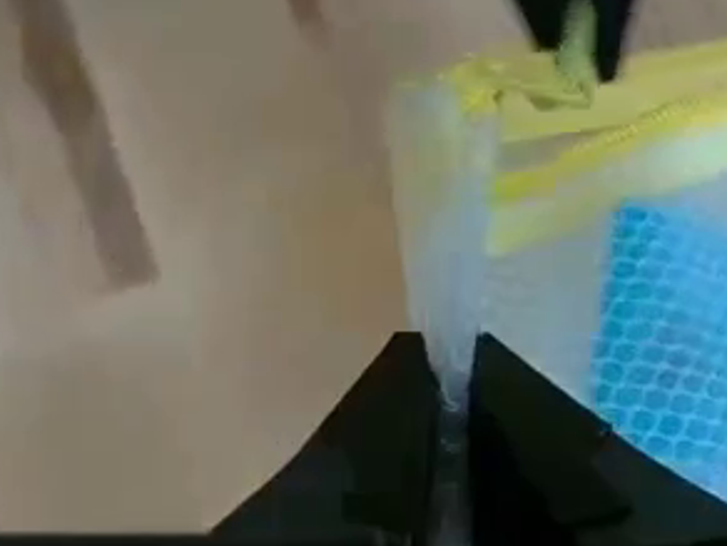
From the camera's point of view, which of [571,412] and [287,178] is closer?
[571,412]

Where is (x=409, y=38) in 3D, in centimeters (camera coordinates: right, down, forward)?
(1.1, -5.6, 18.9)

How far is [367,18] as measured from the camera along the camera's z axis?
186 mm

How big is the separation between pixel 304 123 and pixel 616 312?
3.36 inches

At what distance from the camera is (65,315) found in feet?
0.523

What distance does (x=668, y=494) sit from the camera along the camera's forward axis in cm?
6.4

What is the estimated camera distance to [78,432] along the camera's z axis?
0.158m

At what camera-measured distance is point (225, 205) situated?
171 mm

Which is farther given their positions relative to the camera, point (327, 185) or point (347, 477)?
point (327, 185)

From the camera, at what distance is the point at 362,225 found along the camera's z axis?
0.180 meters

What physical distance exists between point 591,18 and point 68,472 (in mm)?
126

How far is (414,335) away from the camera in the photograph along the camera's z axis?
4.08 inches

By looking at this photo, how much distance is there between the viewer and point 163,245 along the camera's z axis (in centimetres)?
16.7

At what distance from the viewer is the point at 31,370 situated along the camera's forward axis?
0.157 meters

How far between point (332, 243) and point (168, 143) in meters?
0.041

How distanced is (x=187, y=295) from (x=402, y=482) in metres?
0.109

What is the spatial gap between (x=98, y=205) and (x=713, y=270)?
146 millimetres

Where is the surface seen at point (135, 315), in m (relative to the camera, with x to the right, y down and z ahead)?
(-0.046, 0.008, 0.163)

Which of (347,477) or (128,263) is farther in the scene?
(128,263)

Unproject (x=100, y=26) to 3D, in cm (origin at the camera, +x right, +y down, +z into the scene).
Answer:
(-5.6, -5.2, 16.8)

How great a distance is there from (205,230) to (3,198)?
1.57 inches
